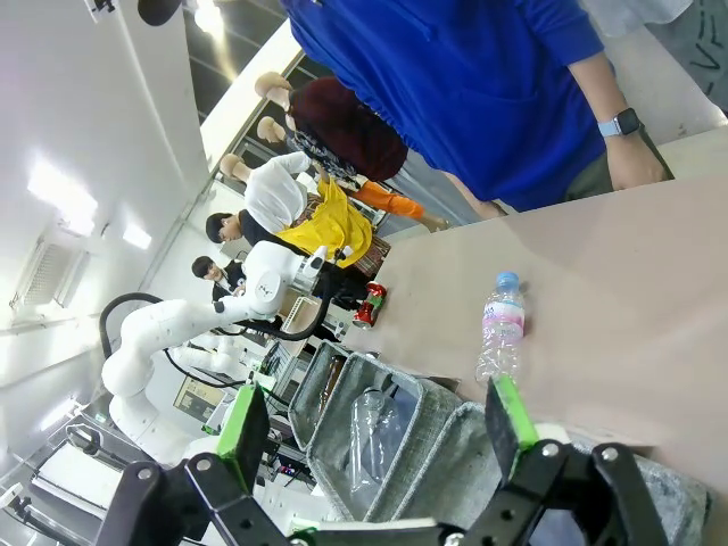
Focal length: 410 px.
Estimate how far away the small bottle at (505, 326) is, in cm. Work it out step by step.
Actual size ~ 5.3 cm
Edge pixels: (482, 324), (523, 329)
Apparent size = sqrt((523 - 482)**2 + (329 - 324)**2) = 41 px
Depth = focal length * actual size / apparent size = 410 * 5.3 / 41 = 53.0 cm
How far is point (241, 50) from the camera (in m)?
5.128
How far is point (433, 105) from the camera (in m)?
0.588
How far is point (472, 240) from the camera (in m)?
0.786
